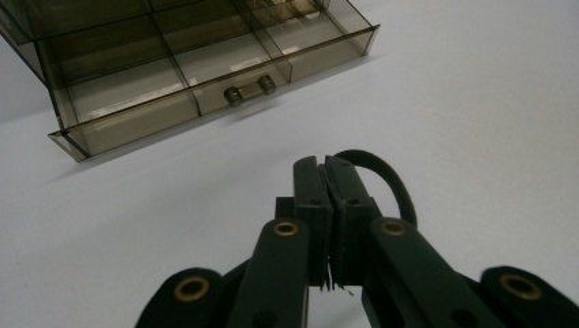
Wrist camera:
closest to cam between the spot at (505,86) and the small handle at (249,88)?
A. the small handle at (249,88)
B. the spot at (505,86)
A. the small handle at (249,88)
